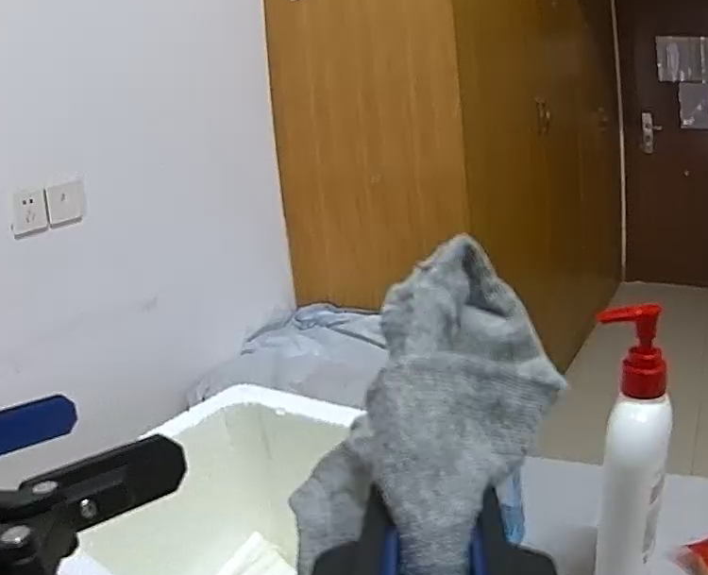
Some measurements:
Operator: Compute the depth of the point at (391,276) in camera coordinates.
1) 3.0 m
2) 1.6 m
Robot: 2)
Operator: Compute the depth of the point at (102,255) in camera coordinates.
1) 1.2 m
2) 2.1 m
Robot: 1)
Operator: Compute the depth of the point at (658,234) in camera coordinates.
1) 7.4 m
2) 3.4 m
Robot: 2)
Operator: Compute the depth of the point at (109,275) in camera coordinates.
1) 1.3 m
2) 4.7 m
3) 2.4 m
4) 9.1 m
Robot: 1)
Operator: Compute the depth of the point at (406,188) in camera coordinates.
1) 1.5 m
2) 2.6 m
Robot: 1)
